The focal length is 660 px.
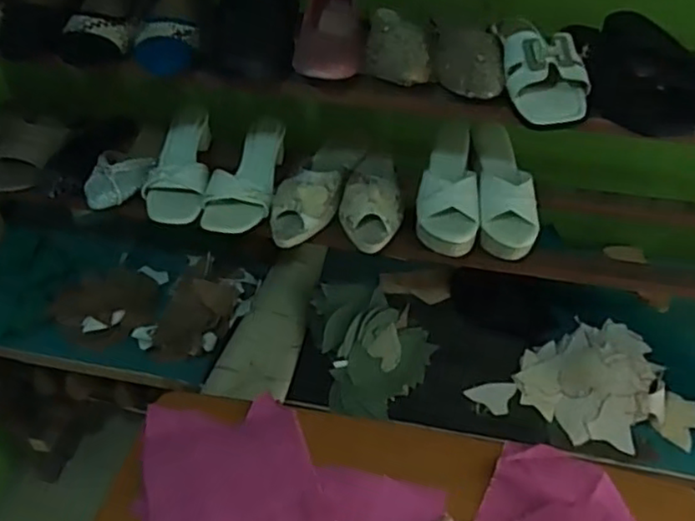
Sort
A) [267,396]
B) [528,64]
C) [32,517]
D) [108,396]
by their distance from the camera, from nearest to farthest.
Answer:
[528,64] → [267,396] → [108,396] → [32,517]

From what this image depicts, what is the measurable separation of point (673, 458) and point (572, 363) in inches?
7.70

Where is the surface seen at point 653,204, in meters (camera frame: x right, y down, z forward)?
(0.476, -0.087, 1.059)

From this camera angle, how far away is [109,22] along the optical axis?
756 mm

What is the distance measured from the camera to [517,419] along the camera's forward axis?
99.9cm

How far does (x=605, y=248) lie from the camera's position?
4.232 feet

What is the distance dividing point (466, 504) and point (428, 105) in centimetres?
48.6

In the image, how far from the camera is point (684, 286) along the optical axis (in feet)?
3.93

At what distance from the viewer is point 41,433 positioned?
4.539 feet

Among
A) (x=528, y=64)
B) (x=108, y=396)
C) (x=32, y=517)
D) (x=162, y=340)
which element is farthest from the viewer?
(x=32, y=517)

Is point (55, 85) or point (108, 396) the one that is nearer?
point (55, 85)

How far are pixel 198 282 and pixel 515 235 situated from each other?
20.08 inches

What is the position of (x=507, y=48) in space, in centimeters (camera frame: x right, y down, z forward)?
(18.0, -24.0, 76.6)

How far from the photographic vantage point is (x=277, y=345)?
1.05 meters

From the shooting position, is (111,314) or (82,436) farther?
(82,436)

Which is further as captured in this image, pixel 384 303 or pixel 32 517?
pixel 32 517

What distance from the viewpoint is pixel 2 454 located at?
1.32 m

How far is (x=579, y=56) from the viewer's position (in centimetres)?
77.0

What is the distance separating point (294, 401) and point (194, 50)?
515 millimetres

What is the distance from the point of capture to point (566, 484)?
0.83m

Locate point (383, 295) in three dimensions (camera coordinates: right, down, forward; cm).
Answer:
(5.8, 5.8, 108.8)

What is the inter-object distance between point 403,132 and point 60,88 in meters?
0.59

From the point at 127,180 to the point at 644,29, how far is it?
713mm
